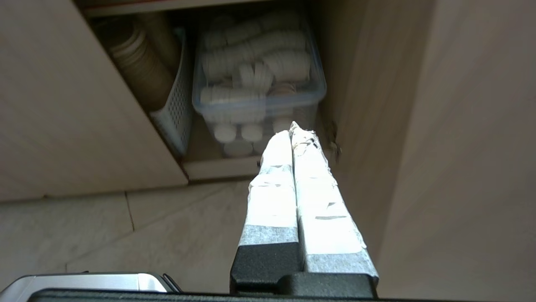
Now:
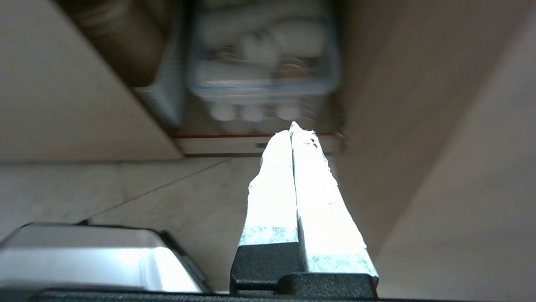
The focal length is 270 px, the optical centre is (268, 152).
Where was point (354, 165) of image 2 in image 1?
[349, 167]
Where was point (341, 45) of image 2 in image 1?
[324, 66]
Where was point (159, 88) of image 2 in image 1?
[168, 114]
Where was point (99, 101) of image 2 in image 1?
[116, 120]
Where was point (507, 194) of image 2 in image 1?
[461, 116]
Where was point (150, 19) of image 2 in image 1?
[160, 58]
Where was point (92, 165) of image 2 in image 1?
[101, 198]
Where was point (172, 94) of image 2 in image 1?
[179, 122]
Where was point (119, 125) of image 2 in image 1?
[131, 146]
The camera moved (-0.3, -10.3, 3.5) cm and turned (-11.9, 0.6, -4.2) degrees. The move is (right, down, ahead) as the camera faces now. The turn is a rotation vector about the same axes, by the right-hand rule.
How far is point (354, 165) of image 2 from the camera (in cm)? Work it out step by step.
In image 1: (349, 167)
Lens distortion: small
With the camera's turn undone = (349, 167) rotated by (11.9, -0.6, 4.2) degrees = (347, 117)
Disparity in y = 117 - 165 = -48 px
Pixels from centre = 117 - 152 = -35 px
Depth = (focal length × move down - pixels from centre × move ahead) / disparity = (270 × (-10.3) - (-35) × 3.5) / (-48) = (-2781 - (-122.5)) / (-48) = -2658.5 / (-48) = 55.4 cm
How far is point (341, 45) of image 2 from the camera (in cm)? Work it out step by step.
In image 1: (324, 66)
Lens distortion: small
With the camera's turn undone = (324, 66) rotated by (11.9, -0.6, 4.2) degrees = (335, 4)
Disparity in y = 4 - 45 = -41 px
Pixels from centre = 4 - 152 = -148 px
Depth = (focal length × move down - pixels from centre × move ahead) / disparity = (270 × (-10.3) - (-148) × 3.5) / (-41) = (-2781 - (-518)) / (-41) = -2263 / (-41) = 55.2 cm
